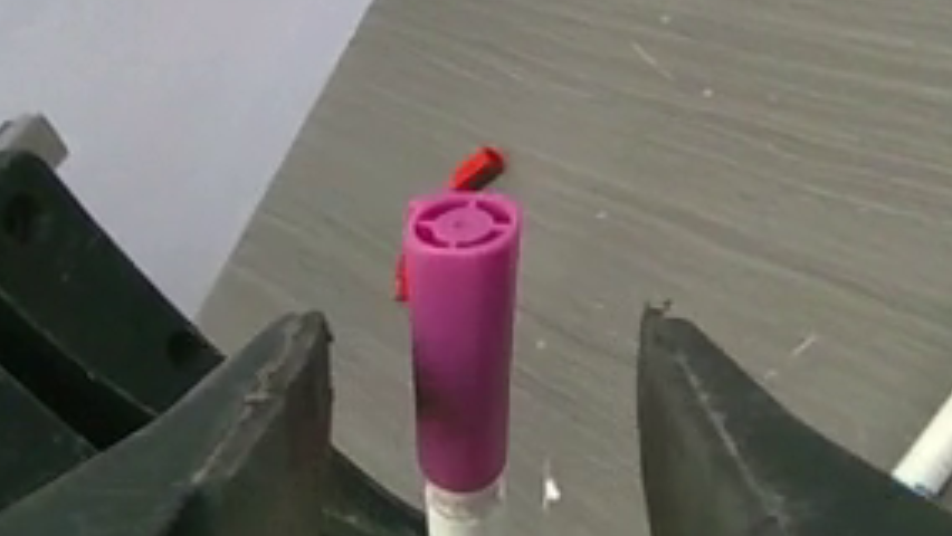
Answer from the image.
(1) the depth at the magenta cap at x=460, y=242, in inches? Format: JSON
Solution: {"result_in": 5.2}
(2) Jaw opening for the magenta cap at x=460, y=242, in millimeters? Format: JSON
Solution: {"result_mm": 10}
